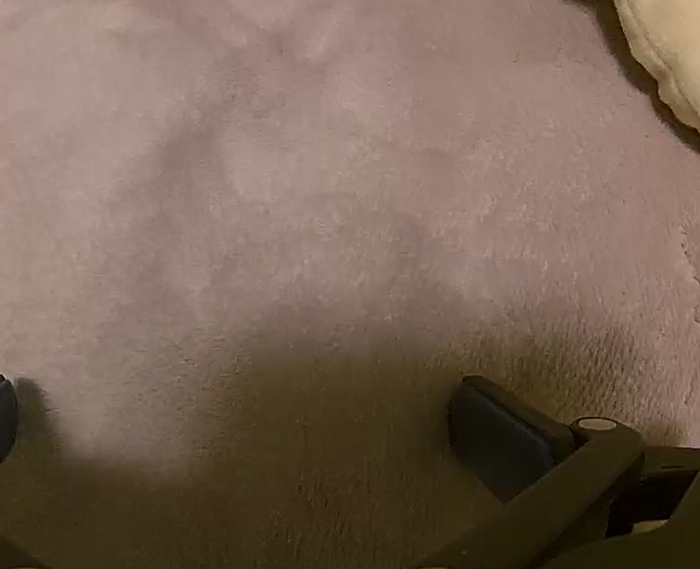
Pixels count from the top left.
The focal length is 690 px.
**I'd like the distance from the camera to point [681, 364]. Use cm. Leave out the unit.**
14.9

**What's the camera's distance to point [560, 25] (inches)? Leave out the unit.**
7.6

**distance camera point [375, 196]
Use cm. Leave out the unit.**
17.3

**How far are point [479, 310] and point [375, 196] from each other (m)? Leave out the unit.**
0.039

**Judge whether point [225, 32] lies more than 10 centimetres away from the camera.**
Yes

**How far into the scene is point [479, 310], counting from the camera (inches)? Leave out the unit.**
6.2

